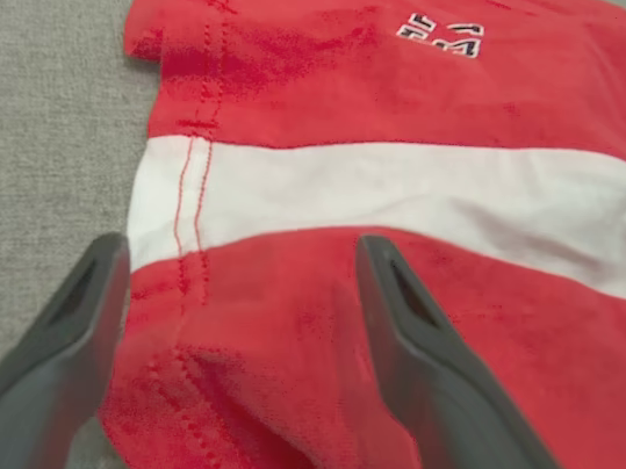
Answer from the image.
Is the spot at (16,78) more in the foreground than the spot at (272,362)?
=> no
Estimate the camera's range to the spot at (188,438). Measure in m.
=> Depth: 0.101 metres.
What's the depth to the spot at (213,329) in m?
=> Around 0.101 metres.
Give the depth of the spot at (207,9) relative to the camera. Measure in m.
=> The camera is 0.162 metres from the spot at (207,9).
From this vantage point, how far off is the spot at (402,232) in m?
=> 0.127 metres, roughly.
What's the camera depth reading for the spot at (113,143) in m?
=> Roughly 0.142 metres.
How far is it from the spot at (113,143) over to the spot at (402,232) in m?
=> Close to 0.076 metres.
